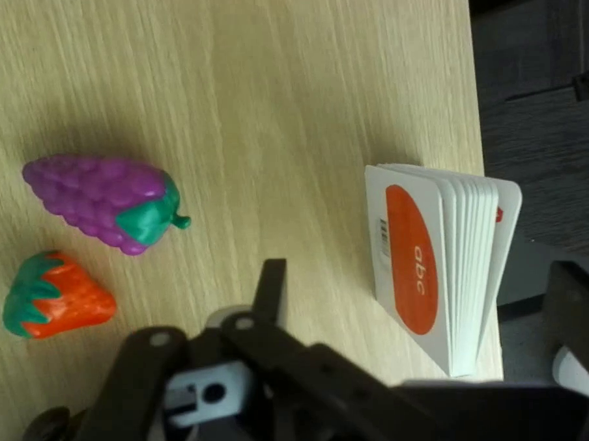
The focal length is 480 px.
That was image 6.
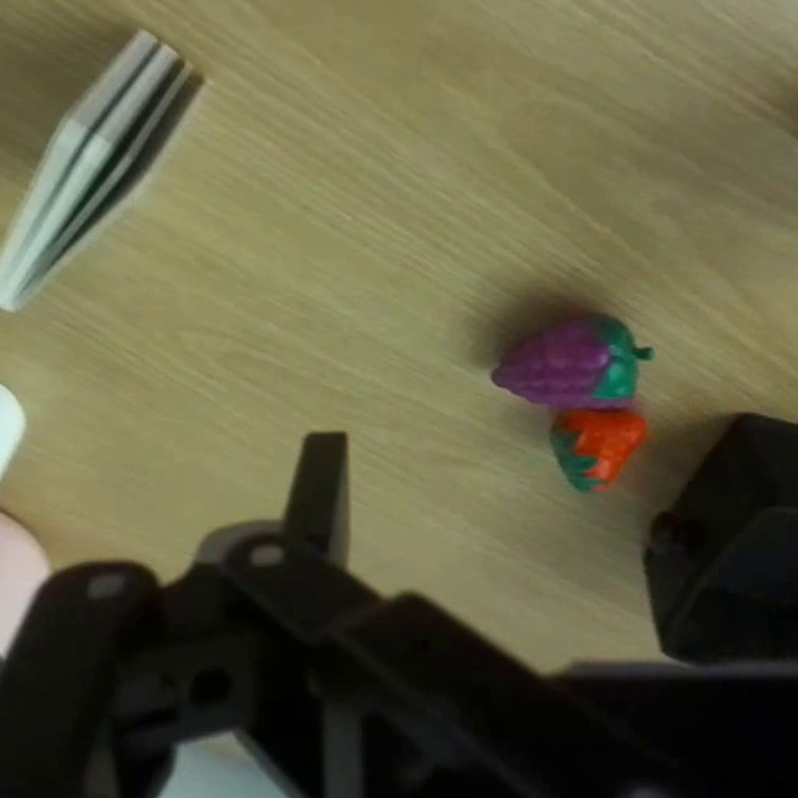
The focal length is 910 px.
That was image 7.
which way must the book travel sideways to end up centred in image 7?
right
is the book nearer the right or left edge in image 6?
right
